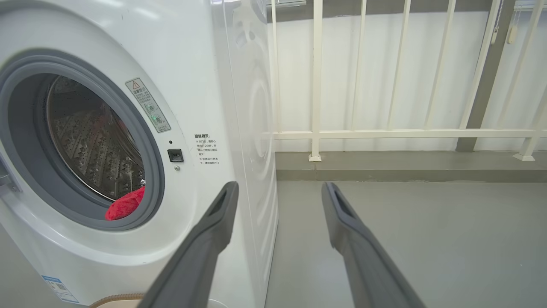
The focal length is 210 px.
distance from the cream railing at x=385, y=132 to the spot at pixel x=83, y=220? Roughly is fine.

roughly 133 cm

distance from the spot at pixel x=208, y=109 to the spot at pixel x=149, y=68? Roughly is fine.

roughly 9 cm

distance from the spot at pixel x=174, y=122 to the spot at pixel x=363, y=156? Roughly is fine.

roughly 122 cm

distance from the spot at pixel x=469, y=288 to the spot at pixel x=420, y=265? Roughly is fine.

roughly 13 cm

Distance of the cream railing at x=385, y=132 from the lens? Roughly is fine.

The depth is 119 cm.

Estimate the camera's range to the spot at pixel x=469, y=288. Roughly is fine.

The depth is 57 cm.

